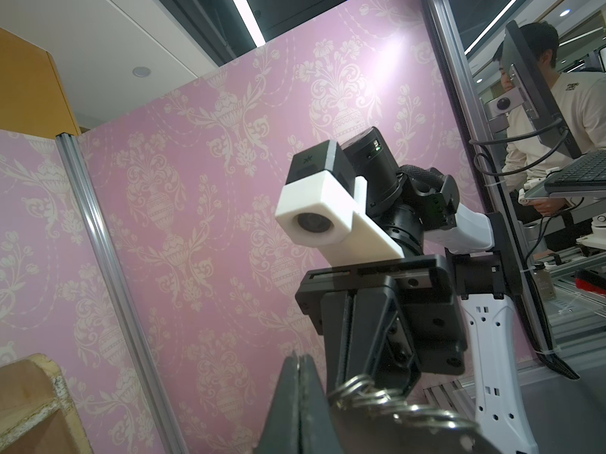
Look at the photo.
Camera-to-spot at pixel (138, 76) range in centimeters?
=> around 209.8 cm
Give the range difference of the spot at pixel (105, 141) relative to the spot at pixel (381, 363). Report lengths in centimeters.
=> around 54.7 cm
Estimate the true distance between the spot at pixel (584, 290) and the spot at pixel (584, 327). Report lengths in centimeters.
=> around 14.7 cm
